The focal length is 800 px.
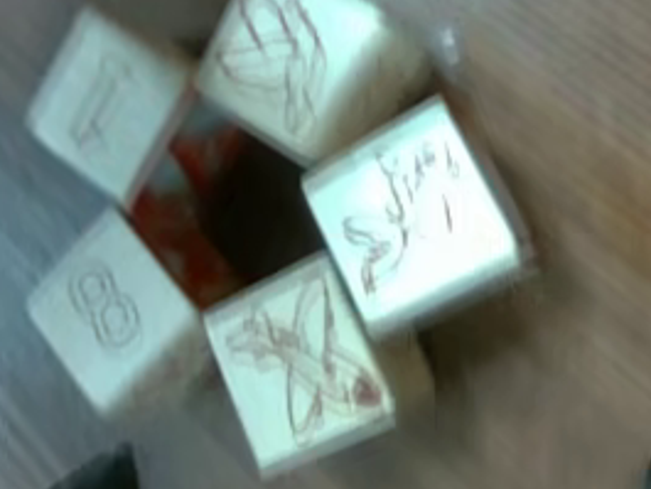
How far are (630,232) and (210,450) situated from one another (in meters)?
0.10

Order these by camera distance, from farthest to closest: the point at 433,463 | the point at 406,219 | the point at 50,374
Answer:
the point at 50,374 → the point at 433,463 → the point at 406,219

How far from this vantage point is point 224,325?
0.15 m

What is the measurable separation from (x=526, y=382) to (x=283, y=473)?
58 mm

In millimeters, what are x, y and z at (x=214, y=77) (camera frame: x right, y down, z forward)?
(-21, -32, 153)

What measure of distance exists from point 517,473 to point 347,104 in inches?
3.18

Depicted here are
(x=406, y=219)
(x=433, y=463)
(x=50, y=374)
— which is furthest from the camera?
(x=50, y=374)

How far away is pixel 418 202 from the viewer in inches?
5.40

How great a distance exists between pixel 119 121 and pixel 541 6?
0.291 ft

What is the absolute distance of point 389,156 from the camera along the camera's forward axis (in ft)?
0.46

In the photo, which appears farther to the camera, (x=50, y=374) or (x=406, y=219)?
(x=50, y=374)

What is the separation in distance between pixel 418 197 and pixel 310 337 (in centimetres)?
3.2

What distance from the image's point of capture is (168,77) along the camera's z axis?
15.7 centimetres

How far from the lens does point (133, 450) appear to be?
195mm

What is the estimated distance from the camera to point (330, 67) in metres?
0.14

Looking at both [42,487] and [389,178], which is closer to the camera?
[389,178]

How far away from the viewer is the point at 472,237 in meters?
0.13

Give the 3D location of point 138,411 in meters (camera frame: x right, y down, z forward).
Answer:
(-0.043, 0.039, 0.194)

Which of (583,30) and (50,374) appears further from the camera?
(50,374)

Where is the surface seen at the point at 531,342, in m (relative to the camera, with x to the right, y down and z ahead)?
(0.042, 0.020, 0.159)

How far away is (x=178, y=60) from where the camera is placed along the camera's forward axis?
16.1 cm

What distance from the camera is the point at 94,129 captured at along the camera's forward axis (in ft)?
0.54
